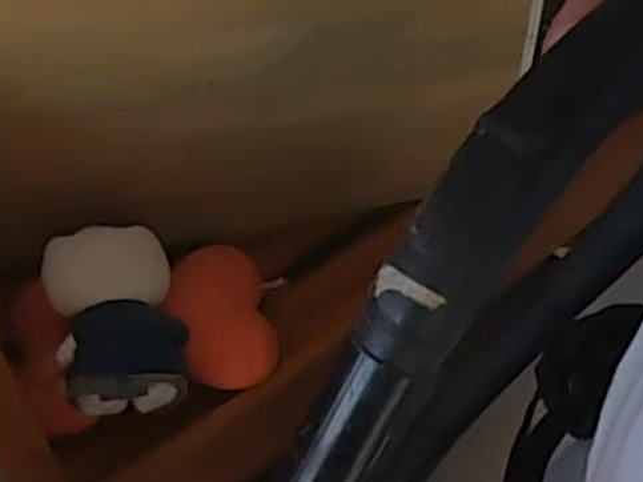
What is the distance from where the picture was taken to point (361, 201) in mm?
1113

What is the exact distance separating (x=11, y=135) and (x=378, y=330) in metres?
0.747

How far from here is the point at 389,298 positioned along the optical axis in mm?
267

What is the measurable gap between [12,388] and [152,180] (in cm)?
41.0

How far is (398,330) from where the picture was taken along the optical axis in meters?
0.264

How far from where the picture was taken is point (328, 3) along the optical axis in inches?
34.32

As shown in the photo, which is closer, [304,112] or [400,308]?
[400,308]

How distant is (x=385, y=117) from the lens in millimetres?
1032

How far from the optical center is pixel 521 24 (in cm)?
100.4

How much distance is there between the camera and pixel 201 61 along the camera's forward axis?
35.40 inches

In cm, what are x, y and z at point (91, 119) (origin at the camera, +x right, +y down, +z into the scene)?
(-24.8, -13.2, 92.9)

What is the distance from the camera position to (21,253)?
1005mm

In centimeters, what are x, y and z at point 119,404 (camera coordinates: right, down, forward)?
(-19.6, 15.8, 83.5)

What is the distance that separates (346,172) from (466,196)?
82.2 centimetres

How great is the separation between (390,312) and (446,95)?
80.7cm

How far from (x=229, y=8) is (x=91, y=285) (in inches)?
12.31

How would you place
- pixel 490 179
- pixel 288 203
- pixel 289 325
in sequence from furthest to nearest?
1. pixel 288 203
2. pixel 289 325
3. pixel 490 179

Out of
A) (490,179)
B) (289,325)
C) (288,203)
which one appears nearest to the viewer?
(490,179)

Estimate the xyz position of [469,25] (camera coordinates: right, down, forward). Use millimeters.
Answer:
(168, -245, 965)

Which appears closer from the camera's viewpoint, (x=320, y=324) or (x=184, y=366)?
(x=184, y=366)

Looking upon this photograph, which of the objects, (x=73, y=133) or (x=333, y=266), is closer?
(x=73, y=133)

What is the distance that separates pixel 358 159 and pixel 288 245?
15.2cm

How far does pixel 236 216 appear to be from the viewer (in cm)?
107.4
